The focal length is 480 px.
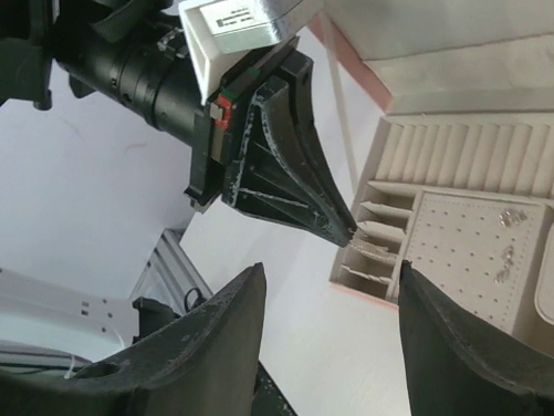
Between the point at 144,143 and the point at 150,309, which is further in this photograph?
the point at 144,143

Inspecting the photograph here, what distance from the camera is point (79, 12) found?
0.906ft

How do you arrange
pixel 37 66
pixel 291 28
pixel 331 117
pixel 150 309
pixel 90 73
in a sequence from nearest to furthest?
pixel 291 28
pixel 37 66
pixel 90 73
pixel 150 309
pixel 331 117

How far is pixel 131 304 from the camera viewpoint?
0.574 meters

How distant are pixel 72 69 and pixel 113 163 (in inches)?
21.17

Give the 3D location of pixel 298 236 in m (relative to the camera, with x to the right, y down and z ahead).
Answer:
(0.029, 0.037, 0.616)

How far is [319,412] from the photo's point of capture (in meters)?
0.499

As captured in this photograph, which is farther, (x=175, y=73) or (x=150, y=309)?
(x=150, y=309)

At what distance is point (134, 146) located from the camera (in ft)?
2.675

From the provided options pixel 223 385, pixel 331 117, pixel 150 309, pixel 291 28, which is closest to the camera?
pixel 223 385

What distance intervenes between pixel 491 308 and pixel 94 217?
692 millimetres

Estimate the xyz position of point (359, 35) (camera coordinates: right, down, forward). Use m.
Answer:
(0.069, -0.141, 0.390)

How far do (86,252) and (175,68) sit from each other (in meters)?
0.665

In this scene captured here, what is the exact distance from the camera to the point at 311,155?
0.284m

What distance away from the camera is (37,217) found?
796mm

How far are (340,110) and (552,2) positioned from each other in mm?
185

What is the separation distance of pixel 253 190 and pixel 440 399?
0.220 metres

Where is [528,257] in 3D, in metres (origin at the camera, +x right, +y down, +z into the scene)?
(0.169, 0.033, 0.302)

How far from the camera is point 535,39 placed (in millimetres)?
292

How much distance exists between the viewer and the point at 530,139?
1.105ft

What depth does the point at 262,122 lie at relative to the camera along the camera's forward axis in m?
0.246

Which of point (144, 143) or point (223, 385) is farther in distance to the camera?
point (144, 143)

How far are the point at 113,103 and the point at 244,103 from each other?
59.2cm
